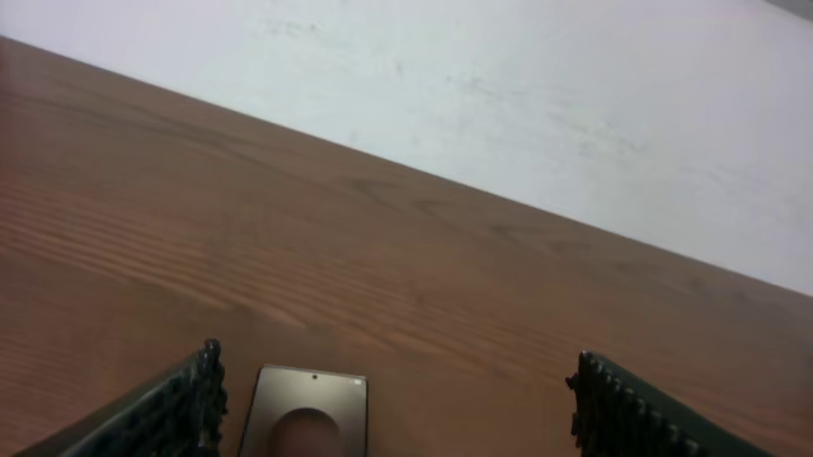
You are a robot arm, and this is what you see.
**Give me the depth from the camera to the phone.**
262 millimetres

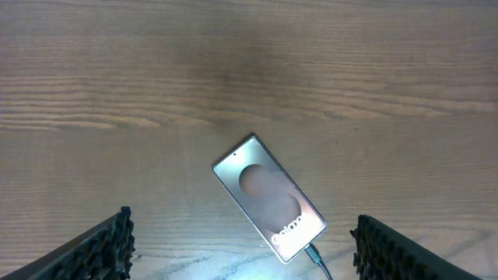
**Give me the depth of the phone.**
347 millimetres

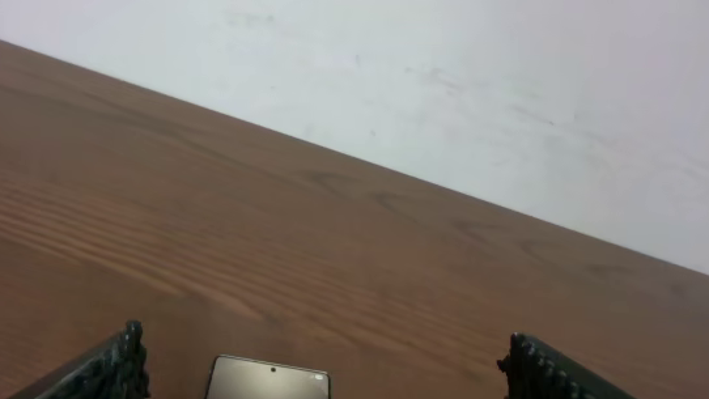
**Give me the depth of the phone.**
255 millimetres

